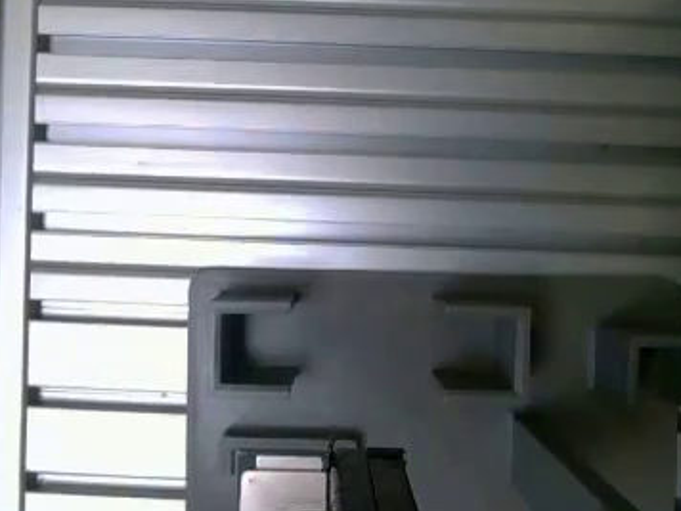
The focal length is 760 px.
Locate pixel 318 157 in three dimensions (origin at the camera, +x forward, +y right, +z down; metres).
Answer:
(0.336, -0.010, -0.043)

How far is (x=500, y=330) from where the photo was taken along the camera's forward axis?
0.322 meters

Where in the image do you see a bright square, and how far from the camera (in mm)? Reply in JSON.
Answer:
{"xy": [282, 498], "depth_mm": 319}

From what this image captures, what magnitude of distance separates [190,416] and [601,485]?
0.172 meters

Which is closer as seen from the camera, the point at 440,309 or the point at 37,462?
the point at 440,309

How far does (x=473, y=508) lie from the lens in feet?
1.111

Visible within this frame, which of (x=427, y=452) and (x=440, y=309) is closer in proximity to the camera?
(x=440, y=309)

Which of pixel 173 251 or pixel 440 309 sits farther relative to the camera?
pixel 173 251

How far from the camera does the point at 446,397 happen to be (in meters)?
0.335

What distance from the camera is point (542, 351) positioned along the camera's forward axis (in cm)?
33.7

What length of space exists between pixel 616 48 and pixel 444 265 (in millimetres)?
122

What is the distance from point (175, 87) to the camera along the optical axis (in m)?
0.334

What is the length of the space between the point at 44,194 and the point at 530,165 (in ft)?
0.714

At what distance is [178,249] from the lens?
0.336m

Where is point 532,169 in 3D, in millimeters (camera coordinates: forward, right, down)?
(339, 85, -38)

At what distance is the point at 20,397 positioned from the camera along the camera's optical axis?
0.337 meters

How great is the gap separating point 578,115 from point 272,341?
16.8 centimetres

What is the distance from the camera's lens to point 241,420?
33.3 cm
